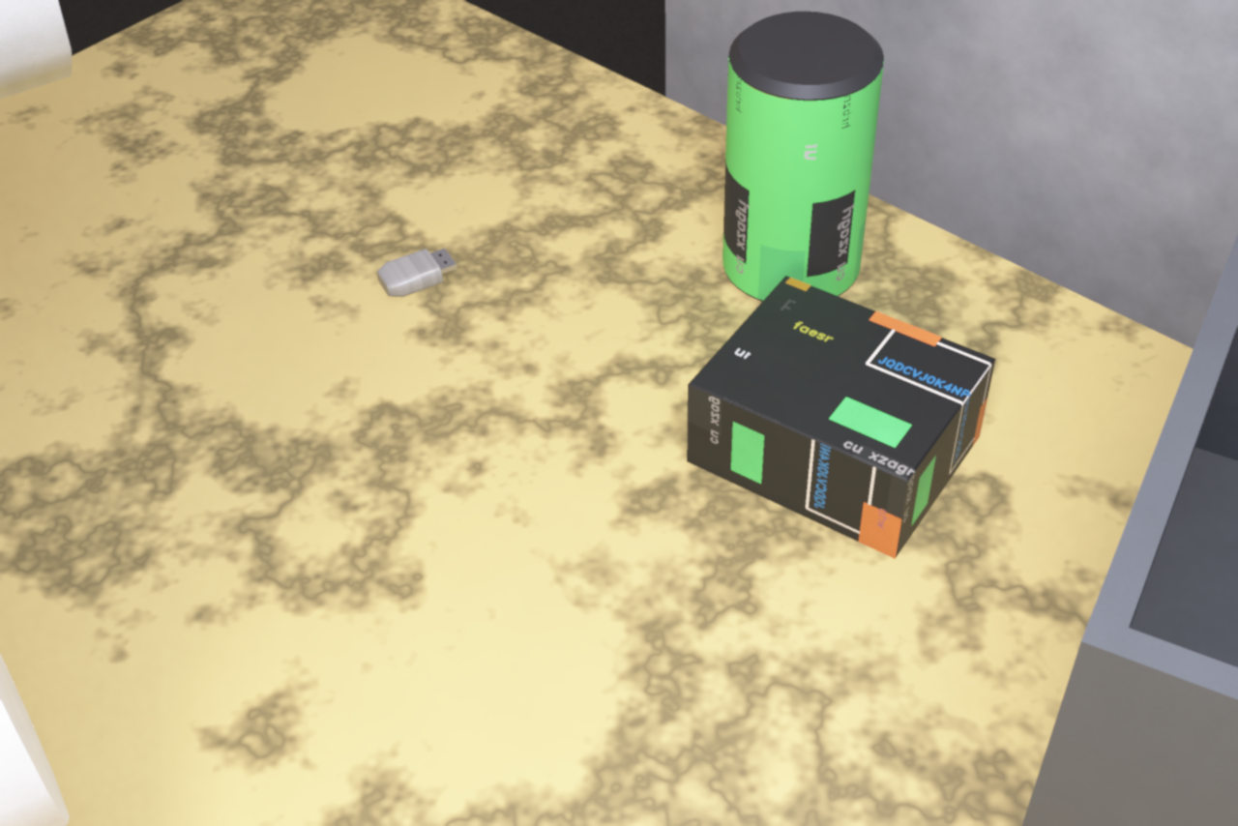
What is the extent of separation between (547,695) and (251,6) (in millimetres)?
533

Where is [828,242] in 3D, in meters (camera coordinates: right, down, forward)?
(0.094, -0.077, 0.685)

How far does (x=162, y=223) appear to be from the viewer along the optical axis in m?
0.77

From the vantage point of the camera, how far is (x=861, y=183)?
26.54 inches

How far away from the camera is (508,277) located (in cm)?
73.6

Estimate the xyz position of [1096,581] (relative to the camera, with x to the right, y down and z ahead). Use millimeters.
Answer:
(187, 66, 597)

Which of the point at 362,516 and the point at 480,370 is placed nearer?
the point at 362,516

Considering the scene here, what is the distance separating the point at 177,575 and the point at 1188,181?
763 millimetres

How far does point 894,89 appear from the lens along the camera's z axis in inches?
47.14

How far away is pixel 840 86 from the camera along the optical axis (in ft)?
2.06

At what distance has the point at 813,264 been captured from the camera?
692mm

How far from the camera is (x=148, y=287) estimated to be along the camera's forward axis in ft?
2.42

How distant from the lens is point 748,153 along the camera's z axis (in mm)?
661

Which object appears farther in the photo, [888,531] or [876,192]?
[876,192]

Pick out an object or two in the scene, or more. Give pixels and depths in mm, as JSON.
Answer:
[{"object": "can", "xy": [799, 151], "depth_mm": 647}]

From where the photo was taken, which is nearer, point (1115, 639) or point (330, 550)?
point (1115, 639)

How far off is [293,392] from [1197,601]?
0.39 meters

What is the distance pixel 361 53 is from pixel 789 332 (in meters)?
0.37
